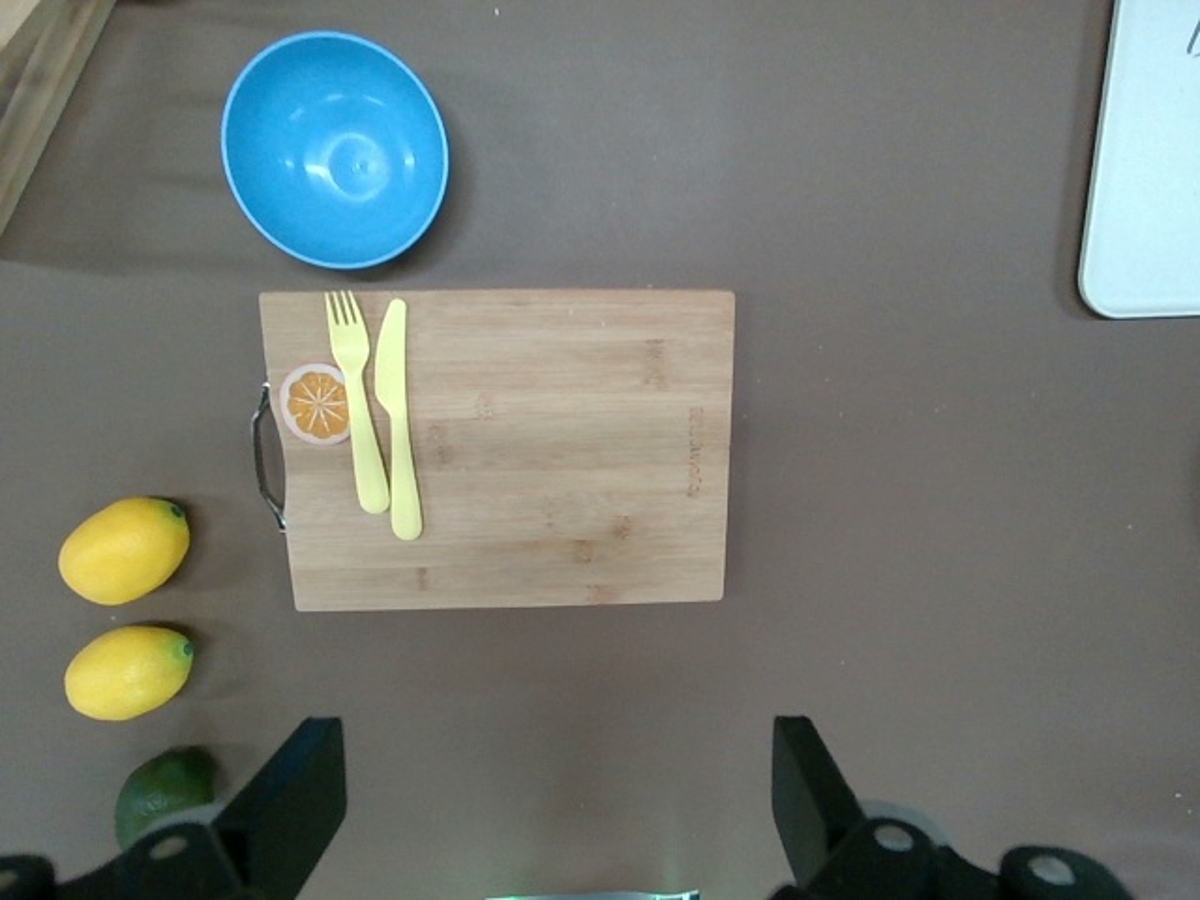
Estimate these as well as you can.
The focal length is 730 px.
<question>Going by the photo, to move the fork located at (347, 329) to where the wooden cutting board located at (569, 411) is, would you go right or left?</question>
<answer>Right</answer>
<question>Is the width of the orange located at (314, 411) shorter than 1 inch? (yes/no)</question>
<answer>No</answer>
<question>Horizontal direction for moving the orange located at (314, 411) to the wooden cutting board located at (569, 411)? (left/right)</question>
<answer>Right</answer>
